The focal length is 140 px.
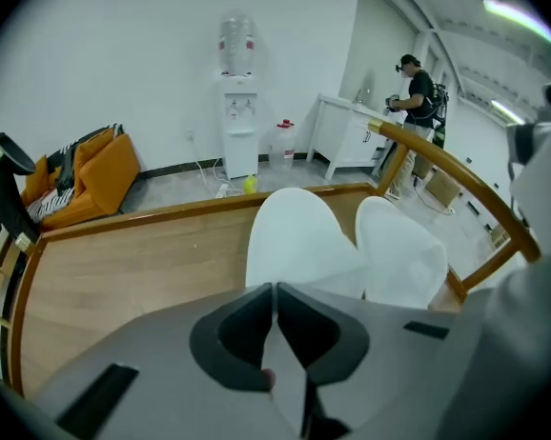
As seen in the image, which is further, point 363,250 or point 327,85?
point 327,85

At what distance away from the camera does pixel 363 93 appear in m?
1.145

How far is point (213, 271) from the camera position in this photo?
0.414 feet

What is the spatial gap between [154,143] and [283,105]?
4.178 feet

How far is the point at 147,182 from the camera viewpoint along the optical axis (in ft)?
3.744

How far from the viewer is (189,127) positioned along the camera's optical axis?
101.5cm

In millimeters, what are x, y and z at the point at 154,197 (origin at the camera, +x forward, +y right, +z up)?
(1034, -1062, 188)

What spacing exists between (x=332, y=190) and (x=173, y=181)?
4.902 feet

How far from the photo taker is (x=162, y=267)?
117mm

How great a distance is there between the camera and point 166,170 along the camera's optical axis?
1.219 m

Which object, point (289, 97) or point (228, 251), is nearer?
point (228, 251)

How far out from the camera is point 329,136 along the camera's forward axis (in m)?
1.306

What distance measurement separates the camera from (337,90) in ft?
3.815

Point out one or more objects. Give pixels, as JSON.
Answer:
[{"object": "water dispenser", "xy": [237, 110]}, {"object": "orange sofa", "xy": [85, 173]}]

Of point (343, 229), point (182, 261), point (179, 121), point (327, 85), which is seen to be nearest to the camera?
point (182, 261)

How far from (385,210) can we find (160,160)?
1.699 metres

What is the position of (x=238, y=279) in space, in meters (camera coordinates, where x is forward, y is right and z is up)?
(0.128, -0.034, -0.056)

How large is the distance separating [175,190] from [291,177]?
1.121 metres
